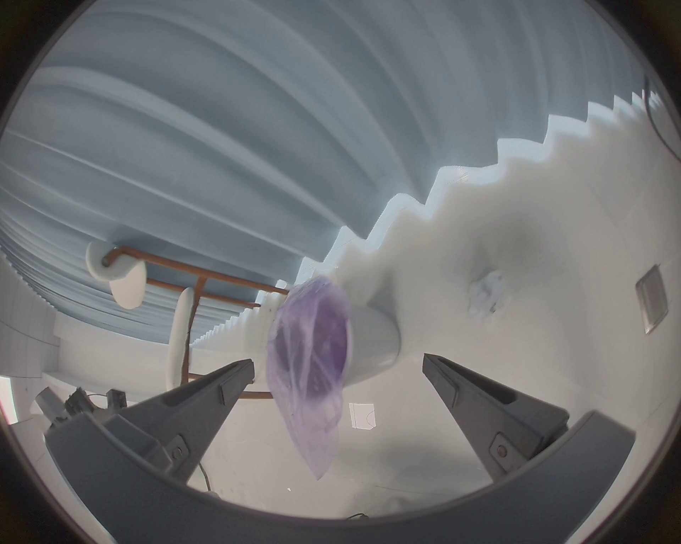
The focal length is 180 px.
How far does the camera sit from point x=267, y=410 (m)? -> About 0.661 m.
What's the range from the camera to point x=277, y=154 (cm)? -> About 32.3 cm.
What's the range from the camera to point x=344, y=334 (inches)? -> About 10.9 in.
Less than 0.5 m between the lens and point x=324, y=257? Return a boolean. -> False
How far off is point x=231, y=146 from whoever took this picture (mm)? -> About 280 mm.
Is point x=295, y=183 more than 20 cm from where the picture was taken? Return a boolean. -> True
